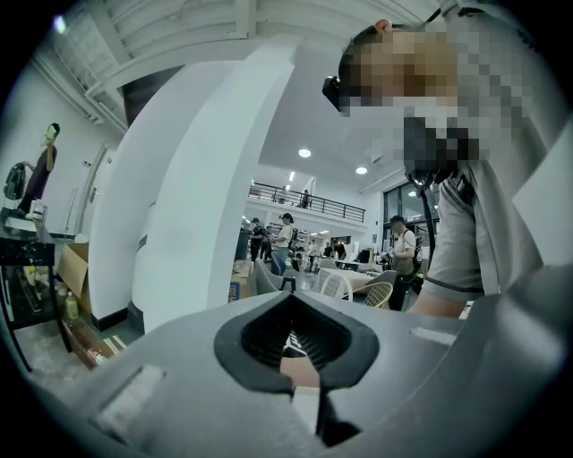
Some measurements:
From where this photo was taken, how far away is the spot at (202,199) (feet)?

1.0

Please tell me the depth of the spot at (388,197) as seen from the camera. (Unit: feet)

18.5

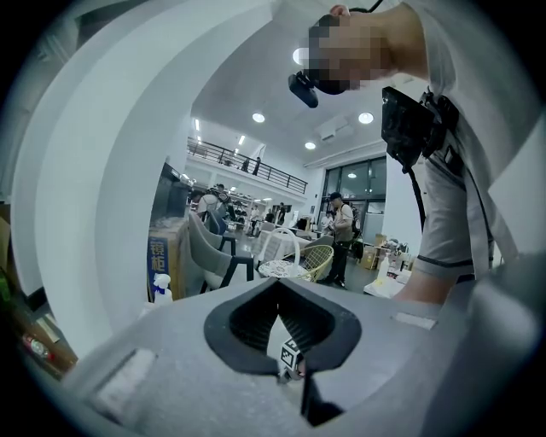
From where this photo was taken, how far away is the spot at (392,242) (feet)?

10.0

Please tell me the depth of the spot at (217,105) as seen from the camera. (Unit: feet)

13.6

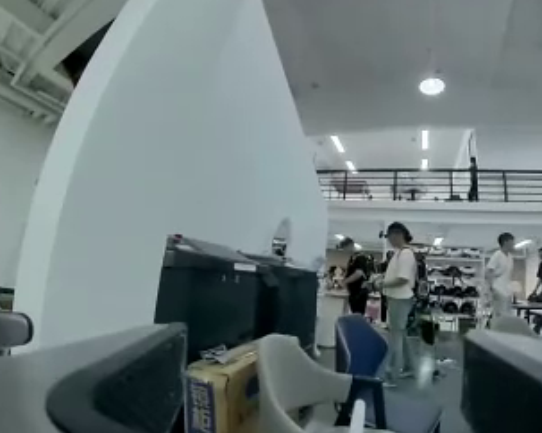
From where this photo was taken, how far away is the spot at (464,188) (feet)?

16.2

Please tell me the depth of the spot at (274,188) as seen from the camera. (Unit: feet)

8.8

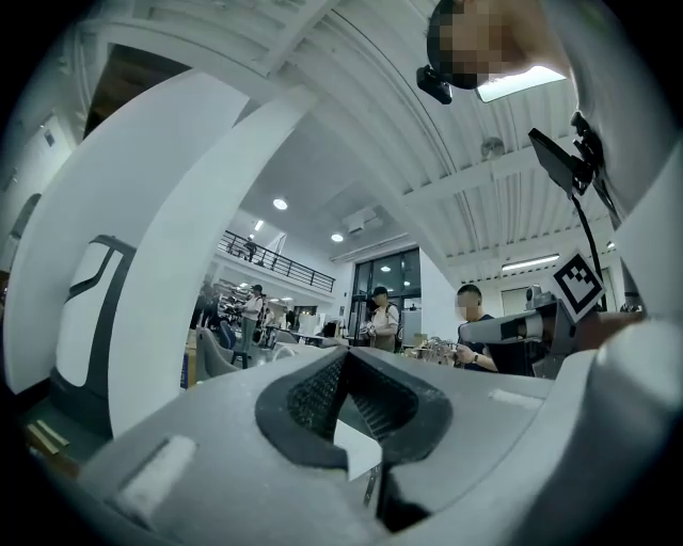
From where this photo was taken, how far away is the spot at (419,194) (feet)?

5.5

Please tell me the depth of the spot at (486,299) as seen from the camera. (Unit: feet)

11.4

